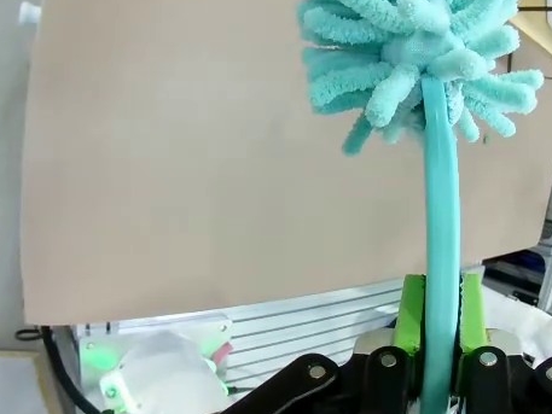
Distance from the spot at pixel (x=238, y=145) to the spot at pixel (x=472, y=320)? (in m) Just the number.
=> 0.434
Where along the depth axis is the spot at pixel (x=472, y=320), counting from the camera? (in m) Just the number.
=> 0.119
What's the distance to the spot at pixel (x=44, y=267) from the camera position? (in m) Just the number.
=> 0.358
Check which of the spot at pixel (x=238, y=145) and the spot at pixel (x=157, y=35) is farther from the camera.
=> spot at pixel (x=238, y=145)
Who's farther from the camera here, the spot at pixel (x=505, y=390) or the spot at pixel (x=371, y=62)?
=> spot at pixel (x=371, y=62)
